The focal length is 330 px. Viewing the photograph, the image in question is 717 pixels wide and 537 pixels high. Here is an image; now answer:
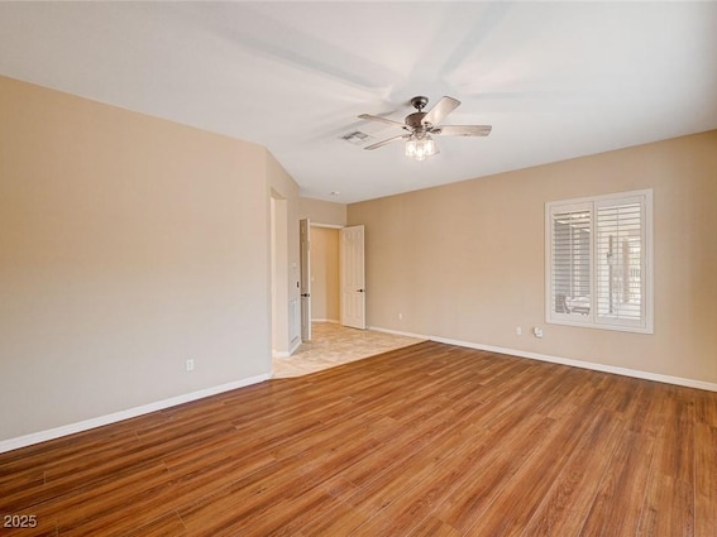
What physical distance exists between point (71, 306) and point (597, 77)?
465 centimetres

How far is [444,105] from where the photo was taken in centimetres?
241

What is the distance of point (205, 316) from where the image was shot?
3639 mm

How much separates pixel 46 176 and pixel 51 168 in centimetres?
7

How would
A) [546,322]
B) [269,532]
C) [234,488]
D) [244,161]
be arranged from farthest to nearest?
[546,322] → [244,161] → [234,488] → [269,532]

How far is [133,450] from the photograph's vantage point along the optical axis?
2.61m

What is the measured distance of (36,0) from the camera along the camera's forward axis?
1.88 metres

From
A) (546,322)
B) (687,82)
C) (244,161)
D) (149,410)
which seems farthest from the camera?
(546,322)

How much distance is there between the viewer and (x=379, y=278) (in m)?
7.14

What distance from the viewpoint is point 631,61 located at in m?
2.28

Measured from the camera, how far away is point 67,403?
9.37ft

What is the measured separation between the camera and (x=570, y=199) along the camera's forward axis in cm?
445

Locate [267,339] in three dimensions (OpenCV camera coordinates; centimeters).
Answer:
(-113, 89, 417)

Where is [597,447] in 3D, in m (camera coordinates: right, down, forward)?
(1.85, 1.39, 2.47)

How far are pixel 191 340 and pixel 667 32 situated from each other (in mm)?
4579

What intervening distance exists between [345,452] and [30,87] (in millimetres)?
3771

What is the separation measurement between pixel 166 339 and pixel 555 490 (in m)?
3.49

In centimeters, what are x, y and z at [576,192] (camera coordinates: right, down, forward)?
(299, -104, 441)

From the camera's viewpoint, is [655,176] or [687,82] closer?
[687,82]

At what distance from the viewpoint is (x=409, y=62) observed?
233cm

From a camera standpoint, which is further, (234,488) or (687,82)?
(687,82)

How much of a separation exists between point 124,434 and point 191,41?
3081 millimetres

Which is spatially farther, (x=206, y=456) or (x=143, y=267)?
(x=143, y=267)
